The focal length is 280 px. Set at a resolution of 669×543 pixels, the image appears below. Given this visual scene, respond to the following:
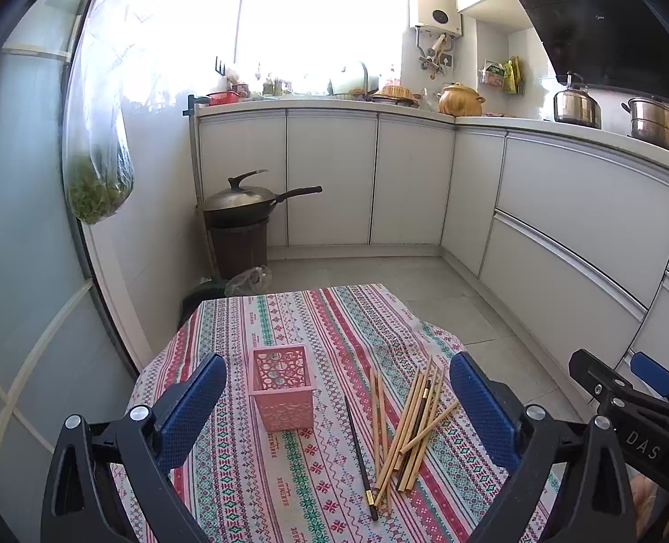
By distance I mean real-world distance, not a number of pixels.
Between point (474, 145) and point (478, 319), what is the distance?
29.64 inches

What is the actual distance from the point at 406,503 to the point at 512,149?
1.065 meters

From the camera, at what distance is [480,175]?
3.297 ft

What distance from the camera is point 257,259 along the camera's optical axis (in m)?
1.077

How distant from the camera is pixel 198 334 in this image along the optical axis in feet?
1.619

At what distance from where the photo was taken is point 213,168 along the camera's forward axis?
108.6 centimetres

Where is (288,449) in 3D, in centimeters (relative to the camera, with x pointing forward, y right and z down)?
(30.1, -6.1, 23.0)

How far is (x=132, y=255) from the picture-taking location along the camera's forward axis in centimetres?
58.9

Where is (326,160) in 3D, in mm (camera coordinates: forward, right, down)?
(1150, -35, -490)

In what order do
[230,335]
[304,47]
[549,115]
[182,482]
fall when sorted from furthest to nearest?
1. [304,47]
2. [549,115]
3. [230,335]
4. [182,482]

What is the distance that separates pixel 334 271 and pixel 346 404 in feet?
3.065

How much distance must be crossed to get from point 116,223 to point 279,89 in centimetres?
139.3

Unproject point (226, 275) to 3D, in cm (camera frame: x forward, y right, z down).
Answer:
(109.1, -45.1, 1.6)

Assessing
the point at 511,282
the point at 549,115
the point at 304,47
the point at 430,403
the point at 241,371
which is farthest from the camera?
the point at 304,47

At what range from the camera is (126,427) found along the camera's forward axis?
5.3 centimetres

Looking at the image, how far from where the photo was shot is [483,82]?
1157 mm

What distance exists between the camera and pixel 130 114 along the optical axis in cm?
48.3

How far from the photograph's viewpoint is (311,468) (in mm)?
277

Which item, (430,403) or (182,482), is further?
(430,403)

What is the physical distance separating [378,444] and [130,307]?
0.489m

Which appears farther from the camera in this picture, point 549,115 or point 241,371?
point 549,115

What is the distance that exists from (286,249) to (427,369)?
102.5 cm

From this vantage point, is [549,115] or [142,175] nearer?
[142,175]
